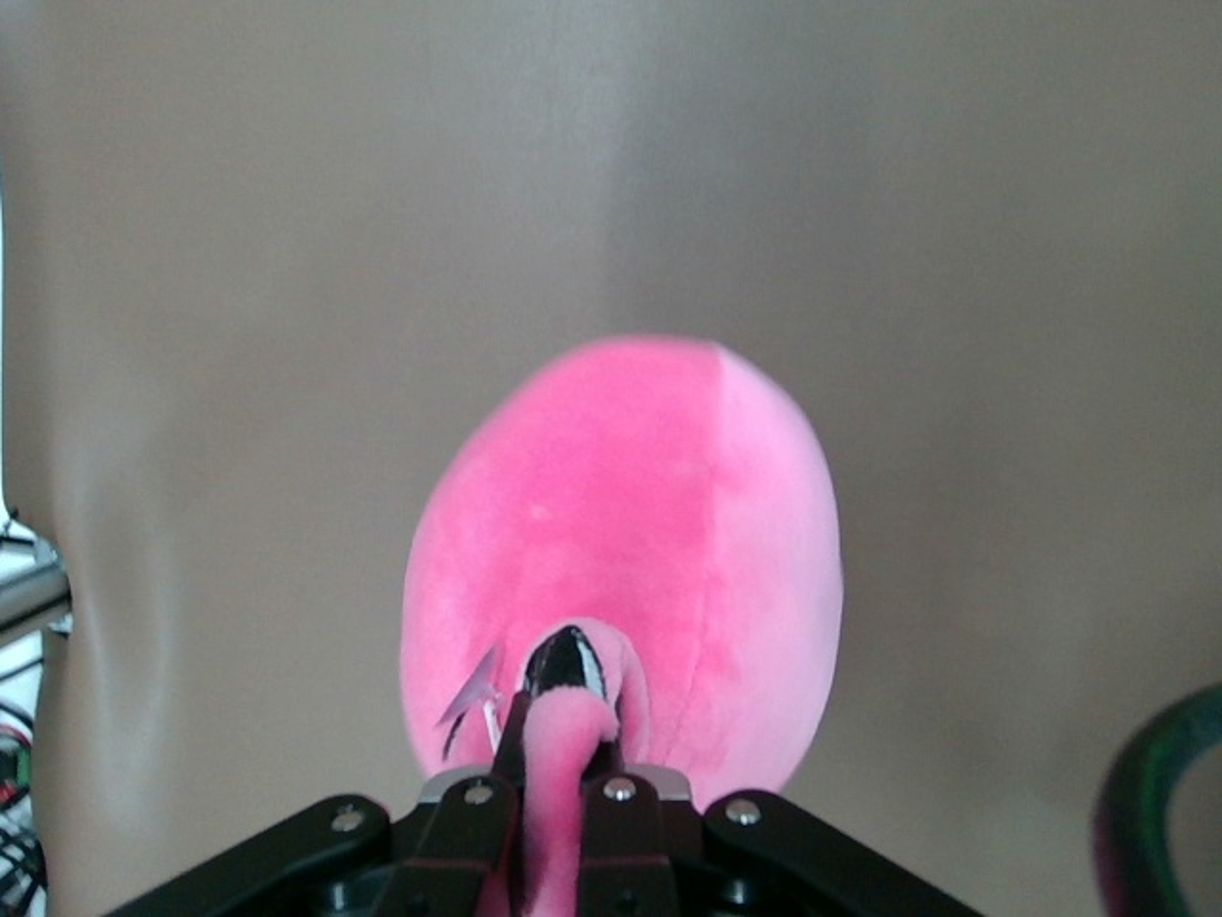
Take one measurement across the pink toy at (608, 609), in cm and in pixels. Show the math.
Real size ~ 14.6 cm
Endpoints: (410, 729), (827, 478)
Size in pixels = sqrt((827 - 410)**2 + (729 - 478)**2) = 487 px
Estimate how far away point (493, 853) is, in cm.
10.0
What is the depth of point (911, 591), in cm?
58.3
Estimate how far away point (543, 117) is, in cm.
51.9
